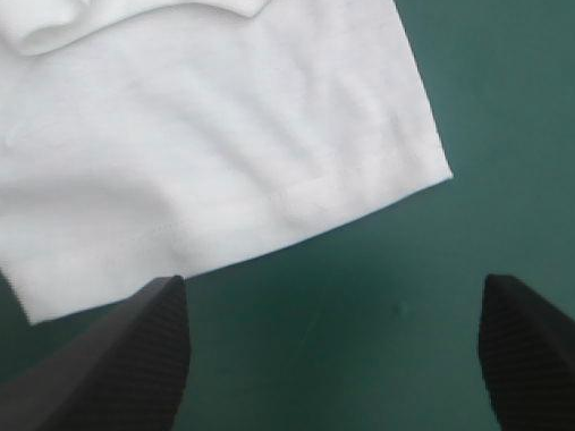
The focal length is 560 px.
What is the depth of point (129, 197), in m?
0.236
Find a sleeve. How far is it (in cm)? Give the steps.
Pixel: (213, 150)
Edges: (149, 15), (228, 264)
Size in pixels = √((228 − 149)² + (264 − 15)²) = 261 px
Actual size ≈ 11.3 cm
Distance = focal length × actual size / size in pixels = 560 × 11.3 / 261 = 24.2 cm
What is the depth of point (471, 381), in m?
0.234
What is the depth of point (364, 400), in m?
0.231
